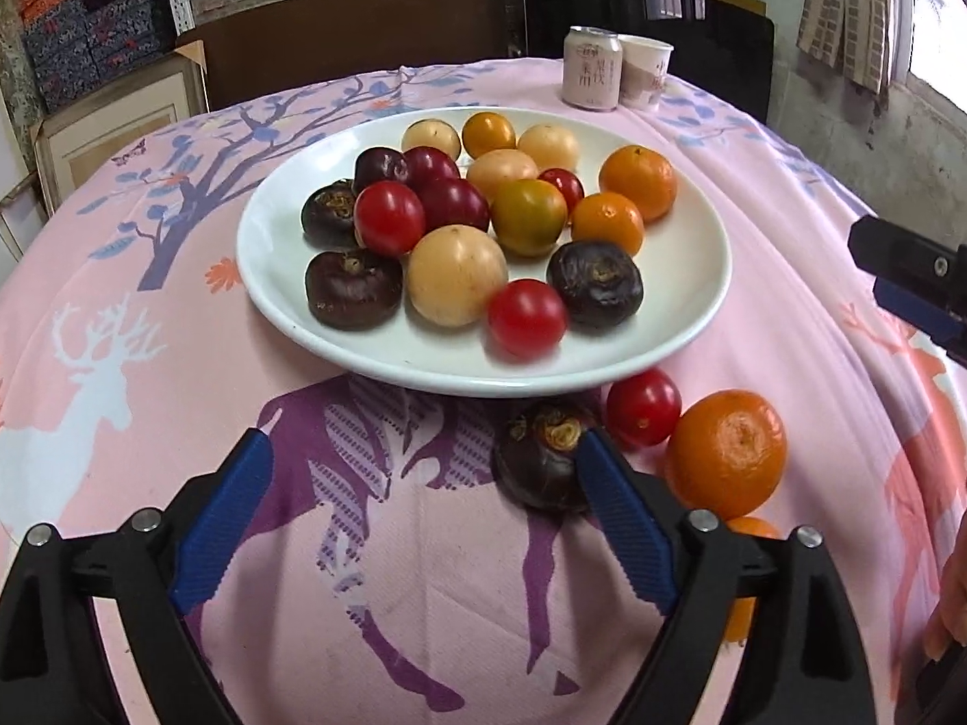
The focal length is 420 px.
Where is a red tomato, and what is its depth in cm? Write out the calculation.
Position in the image: (526, 314)
Opposite edges: (499, 291), (555, 346)
Apparent size = sqrt((555 - 499)**2 + (346 - 291)**2) = 78 px
Actual size ~ 2.8 cm
Distance = focal length * actual size / apparent size = 420 * 2.8 / 78 = 15.1 cm
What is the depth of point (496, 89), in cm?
43.0
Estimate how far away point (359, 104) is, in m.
0.417
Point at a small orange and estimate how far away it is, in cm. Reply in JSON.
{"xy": [637, 172], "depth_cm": 19.9}
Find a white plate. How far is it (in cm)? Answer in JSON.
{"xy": [683, 262], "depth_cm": 18.3}
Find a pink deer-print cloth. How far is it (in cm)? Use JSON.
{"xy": [390, 611], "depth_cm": 10.8}
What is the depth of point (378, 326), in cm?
17.6
